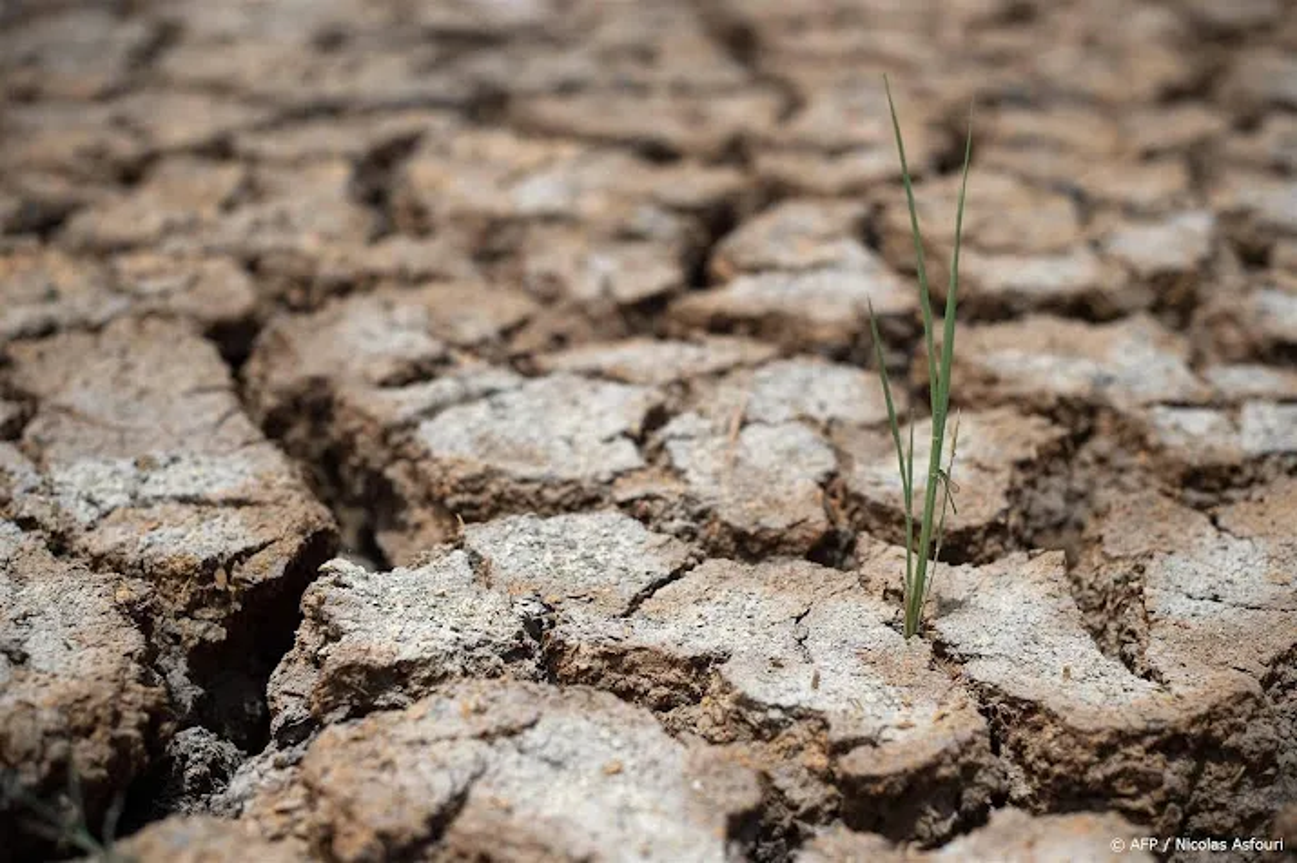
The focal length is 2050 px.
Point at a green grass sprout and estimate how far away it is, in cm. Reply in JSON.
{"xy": [935, 392], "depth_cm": 51.3}
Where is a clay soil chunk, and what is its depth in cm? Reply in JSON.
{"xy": [797, 691], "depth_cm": 50.6}
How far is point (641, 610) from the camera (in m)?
0.537
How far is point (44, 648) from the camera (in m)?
0.507
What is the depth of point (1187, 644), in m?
0.526
